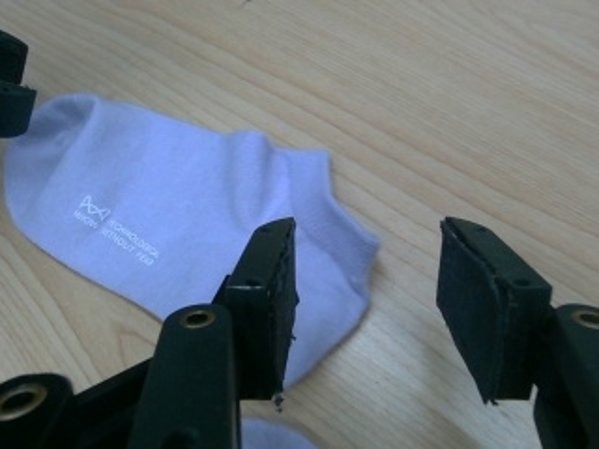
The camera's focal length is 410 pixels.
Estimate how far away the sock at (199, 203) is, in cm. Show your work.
Real size ≈ 7.9 cm
Opposite edges: (144, 307), (236, 134)
Size in pixels = √((236 − 144)² + (307 − 134)²) = 196 px
Depth = focal length × real size ÷ size in pixels = 410 × 7.9 ÷ 196 = 16.5 cm
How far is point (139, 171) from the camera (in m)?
0.18
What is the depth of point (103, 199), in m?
0.17
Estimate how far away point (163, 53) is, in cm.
22.8
